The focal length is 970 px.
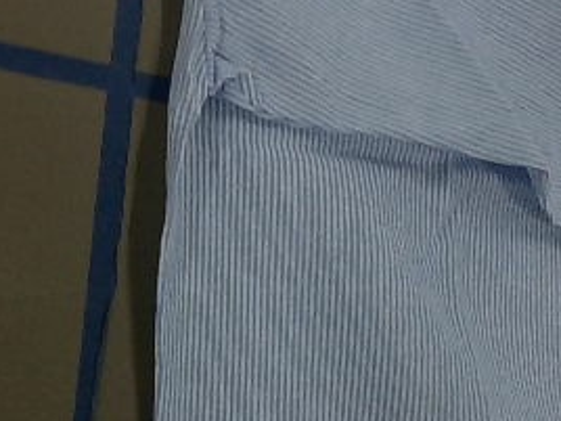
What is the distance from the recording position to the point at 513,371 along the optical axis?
386 mm

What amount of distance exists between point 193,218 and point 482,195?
0.13m

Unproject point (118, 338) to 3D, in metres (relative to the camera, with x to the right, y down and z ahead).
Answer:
(-0.054, 0.043, 0.327)

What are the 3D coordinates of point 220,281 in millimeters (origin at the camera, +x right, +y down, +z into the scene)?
(-21, 25, 347)

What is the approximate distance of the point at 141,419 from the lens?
0.32 m

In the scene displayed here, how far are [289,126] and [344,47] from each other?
0.04 meters

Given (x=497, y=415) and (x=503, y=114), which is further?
(x=503, y=114)

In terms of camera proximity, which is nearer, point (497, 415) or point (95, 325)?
point (95, 325)

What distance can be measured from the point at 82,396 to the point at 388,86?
0.17 meters

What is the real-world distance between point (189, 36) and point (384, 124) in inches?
3.33

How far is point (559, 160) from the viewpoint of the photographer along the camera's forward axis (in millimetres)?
421

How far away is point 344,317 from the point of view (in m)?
0.36

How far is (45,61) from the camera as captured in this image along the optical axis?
33.8 cm

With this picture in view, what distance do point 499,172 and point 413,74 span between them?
55mm

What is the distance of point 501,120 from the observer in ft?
1.35

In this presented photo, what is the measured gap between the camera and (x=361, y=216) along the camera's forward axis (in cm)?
37.4

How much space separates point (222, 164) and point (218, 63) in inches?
1.50

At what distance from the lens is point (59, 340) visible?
0.32 metres

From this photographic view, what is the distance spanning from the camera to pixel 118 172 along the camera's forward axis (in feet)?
1.11

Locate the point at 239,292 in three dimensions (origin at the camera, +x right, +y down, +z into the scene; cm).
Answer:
(-1.5, 2.9, 34.9)

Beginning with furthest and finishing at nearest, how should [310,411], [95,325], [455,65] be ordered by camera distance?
[455,65]
[310,411]
[95,325]

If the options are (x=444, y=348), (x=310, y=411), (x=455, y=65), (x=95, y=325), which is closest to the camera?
(x=95, y=325)

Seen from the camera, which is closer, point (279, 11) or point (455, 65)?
point (279, 11)
